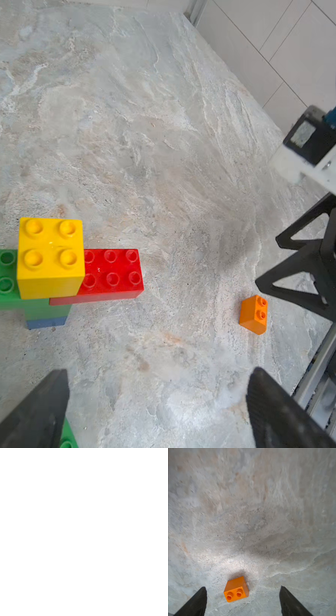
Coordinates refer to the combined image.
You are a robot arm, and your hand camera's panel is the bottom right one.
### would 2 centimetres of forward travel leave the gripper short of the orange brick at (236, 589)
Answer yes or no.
Yes.

